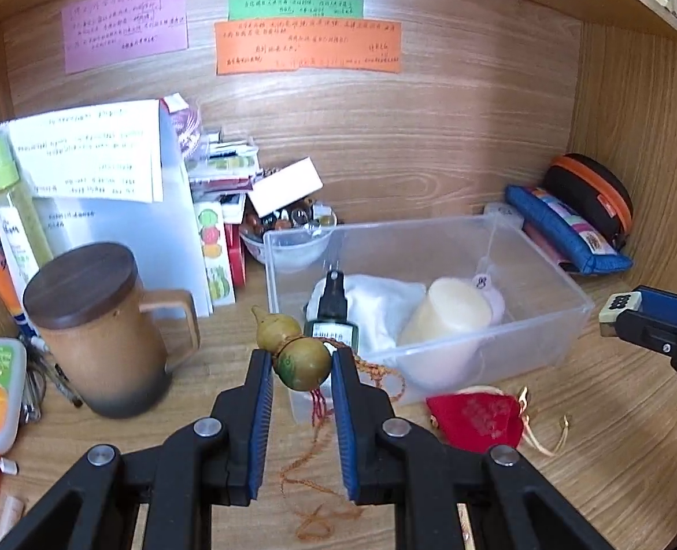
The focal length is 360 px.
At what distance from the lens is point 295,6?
29.8 centimetres

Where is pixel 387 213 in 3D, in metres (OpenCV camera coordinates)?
(0.068, -0.084, 0.478)

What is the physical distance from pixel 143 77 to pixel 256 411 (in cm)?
38.0

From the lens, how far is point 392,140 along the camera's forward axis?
42.1 cm

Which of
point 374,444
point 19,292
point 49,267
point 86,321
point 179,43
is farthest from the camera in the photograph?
point 179,43

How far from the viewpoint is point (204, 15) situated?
0.280 metres

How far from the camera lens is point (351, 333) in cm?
24.9

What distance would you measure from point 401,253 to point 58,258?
1.044 feet

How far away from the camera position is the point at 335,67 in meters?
0.353

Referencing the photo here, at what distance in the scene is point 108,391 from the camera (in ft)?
0.672

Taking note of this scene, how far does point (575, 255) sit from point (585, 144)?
0.219 m

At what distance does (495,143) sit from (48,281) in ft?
1.779

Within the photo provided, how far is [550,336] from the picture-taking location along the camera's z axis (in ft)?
0.830

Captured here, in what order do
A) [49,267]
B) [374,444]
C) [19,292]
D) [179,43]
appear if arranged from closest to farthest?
[374,444]
[49,267]
[19,292]
[179,43]

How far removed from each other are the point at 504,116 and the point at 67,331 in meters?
0.548

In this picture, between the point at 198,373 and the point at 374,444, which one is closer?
the point at 374,444

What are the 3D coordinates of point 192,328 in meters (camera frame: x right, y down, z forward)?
(-0.101, 0.038, 0.231)

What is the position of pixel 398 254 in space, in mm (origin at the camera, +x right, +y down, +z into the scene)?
(63, -21, 367)

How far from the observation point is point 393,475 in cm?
6.7

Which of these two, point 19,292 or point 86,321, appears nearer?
point 86,321

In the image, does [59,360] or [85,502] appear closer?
[85,502]

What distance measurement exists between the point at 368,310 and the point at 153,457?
0.226 metres

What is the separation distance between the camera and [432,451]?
69 mm
